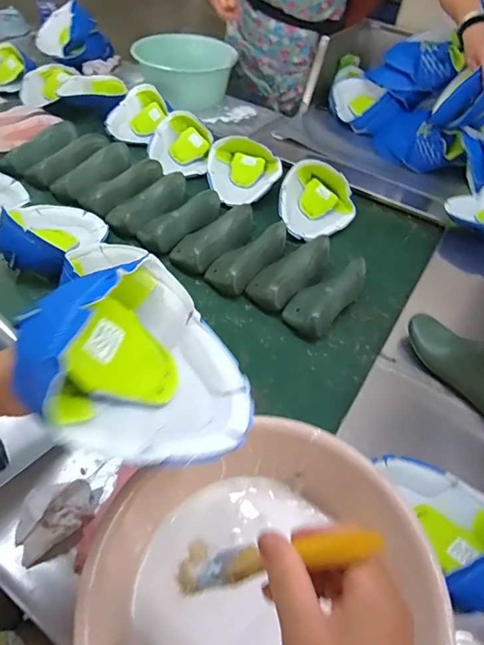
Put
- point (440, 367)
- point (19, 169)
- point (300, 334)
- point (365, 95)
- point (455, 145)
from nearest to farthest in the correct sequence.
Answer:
point (440, 367)
point (300, 334)
point (19, 169)
point (455, 145)
point (365, 95)

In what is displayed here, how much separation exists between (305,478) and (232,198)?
745 millimetres

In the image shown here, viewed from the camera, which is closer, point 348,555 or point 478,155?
point 348,555

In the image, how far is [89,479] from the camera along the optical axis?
20.56 inches

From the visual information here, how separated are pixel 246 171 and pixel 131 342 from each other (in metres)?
0.82

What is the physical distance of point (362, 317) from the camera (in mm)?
810

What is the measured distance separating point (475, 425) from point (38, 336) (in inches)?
24.89

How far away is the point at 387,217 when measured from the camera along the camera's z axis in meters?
1.04

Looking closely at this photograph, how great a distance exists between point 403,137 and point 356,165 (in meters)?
0.14

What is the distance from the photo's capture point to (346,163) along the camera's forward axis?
4.093 ft

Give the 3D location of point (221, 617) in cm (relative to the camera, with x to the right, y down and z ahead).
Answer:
(-2.2, 30.4, 43.2)

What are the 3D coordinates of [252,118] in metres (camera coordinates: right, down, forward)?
(0.032, -0.634, 1.308)

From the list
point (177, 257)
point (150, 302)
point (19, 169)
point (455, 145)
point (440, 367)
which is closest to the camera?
point (150, 302)

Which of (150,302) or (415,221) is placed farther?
(415,221)

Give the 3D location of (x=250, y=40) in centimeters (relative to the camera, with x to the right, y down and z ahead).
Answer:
(2.6, -89.3, 132.9)

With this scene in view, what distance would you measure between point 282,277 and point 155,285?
16.50 inches

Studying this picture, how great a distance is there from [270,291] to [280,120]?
78.0 centimetres

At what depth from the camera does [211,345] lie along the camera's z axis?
16.70 inches

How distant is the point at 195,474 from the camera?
1.555 feet

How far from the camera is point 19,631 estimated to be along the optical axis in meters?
0.46

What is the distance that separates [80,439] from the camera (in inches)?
11.01

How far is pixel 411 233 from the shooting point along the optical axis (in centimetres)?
99.9
